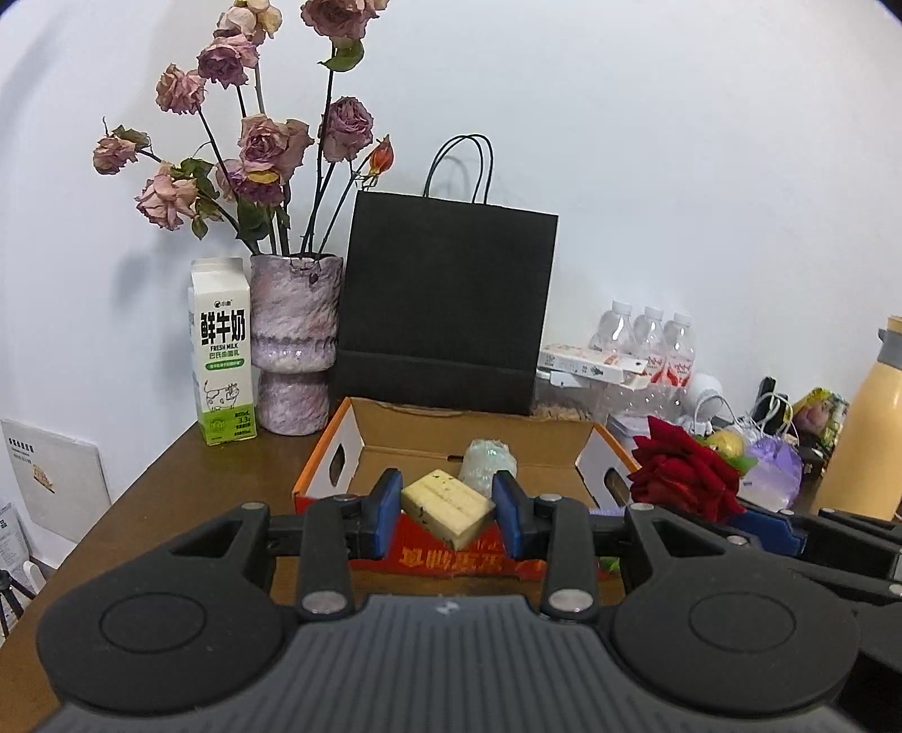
| the black paper bag width (millimetres) | 252 |
| larger camera distance the pale yellow block or the vase at pixel column 296, row 294 | vase |
